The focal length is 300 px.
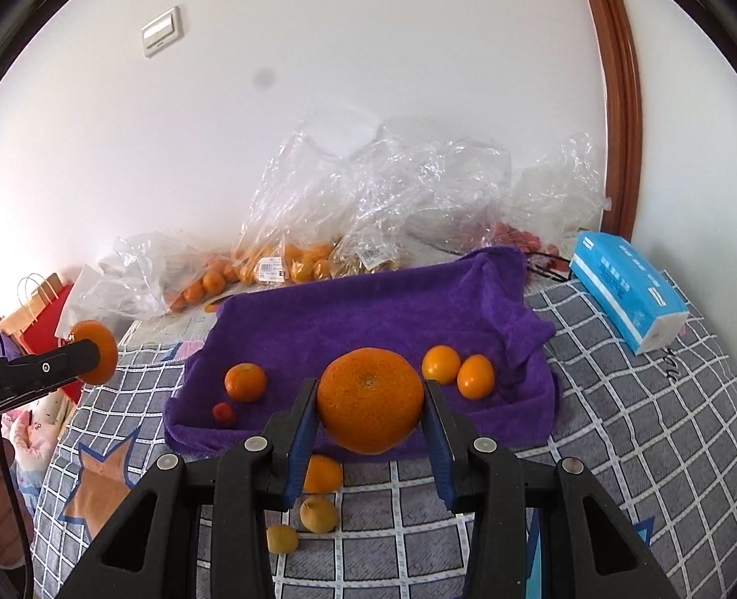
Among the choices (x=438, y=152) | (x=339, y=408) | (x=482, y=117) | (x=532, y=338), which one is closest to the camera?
(x=339, y=408)

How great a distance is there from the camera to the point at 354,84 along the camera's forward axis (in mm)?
379

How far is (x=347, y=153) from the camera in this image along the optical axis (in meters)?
0.440

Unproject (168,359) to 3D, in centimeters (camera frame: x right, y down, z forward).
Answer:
(-27.6, 7.9, 34.4)

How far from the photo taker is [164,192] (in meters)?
0.467

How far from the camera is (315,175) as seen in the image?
40.8 cm

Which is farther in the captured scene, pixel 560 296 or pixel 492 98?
pixel 492 98

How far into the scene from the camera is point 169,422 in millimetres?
212

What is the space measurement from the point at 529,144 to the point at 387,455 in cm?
50.8

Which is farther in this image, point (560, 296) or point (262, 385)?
point (560, 296)

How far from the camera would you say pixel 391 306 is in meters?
0.352

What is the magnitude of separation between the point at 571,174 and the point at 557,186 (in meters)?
0.032

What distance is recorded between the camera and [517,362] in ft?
0.755

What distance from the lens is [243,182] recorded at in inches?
18.35

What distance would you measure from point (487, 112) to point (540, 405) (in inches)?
17.23

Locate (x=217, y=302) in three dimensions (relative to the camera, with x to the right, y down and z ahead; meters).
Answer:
(-0.240, 0.004, 0.439)

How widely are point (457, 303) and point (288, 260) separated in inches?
9.54

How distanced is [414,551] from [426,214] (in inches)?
13.59

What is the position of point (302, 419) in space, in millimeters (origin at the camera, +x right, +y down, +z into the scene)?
(-21, 38, 89)

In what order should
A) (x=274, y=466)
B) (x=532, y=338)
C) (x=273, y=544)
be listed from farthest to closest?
(x=532, y=338) > (x=273, y=544) > (x=274, y=466)

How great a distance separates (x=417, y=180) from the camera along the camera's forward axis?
0.330 meters

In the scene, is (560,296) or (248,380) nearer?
(248,380)

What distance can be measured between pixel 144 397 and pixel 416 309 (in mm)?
363
